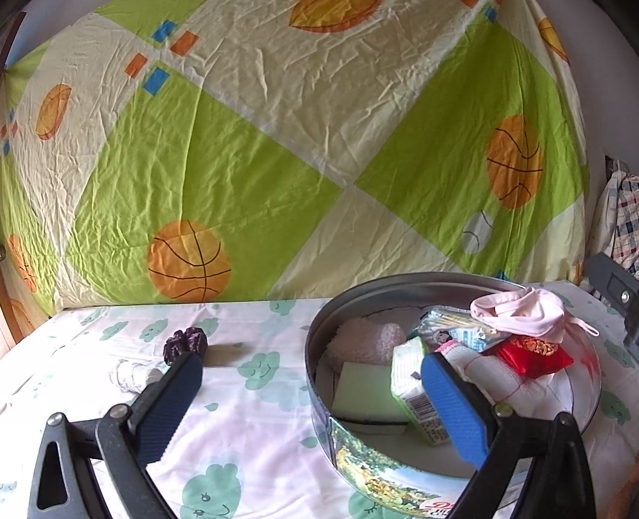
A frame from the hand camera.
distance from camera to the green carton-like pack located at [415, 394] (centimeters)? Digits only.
13.2
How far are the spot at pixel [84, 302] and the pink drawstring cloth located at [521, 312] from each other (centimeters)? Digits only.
73.3
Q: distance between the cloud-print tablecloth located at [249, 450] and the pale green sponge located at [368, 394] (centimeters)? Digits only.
10.4
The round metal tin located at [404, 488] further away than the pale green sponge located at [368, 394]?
nope
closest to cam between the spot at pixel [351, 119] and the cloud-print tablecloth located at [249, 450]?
cloud-print tablecloth located at [249, 450]
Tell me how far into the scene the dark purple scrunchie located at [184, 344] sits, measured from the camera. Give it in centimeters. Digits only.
26.8
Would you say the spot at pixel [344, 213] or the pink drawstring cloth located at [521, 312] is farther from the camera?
spot at pixel [344, 213]
